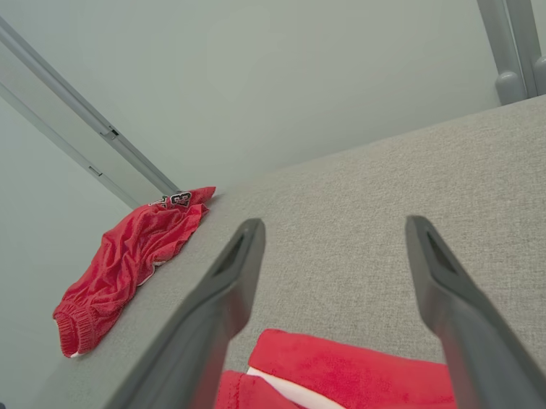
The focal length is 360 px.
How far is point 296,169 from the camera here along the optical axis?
0.488 meters

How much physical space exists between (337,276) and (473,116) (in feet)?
0.767

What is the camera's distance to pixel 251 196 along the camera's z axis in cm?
50.4

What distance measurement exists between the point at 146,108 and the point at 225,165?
0.242 m

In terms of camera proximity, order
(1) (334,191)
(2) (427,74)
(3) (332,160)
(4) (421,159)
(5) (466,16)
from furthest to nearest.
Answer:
(2) (427,74) → (5) (466,16) → (3) (332,160) → (1) (334,191) → (4) (421,159)

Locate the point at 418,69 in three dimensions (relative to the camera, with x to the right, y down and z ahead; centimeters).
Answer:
(26.5, -24.9, 61.4)

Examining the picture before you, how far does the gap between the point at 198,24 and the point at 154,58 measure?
15.8 cm

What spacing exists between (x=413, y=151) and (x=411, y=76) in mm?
347

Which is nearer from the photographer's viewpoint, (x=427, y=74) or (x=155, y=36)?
(x=427, y=74)

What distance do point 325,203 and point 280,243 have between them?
2.45 inches

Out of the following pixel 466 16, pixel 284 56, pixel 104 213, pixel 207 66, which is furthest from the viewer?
pixel 104 213

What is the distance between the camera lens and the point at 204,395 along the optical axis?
0.070 meters

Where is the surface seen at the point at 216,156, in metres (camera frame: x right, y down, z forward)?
(-0.149, -0.130, 0.983)

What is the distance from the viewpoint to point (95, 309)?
1.527 feet

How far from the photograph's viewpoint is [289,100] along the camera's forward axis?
768 mm

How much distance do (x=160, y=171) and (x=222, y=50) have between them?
495 millimetres

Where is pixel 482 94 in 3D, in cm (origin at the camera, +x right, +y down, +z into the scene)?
(38.3, -20.3, 59.9)

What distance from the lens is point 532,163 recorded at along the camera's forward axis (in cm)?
24.1

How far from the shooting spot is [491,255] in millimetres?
211

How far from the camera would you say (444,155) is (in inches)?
12.47

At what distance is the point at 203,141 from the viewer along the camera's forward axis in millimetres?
959

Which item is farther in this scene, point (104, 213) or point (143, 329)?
point (104, 213)

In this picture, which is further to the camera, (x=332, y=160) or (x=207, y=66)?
(x=207, y=66)
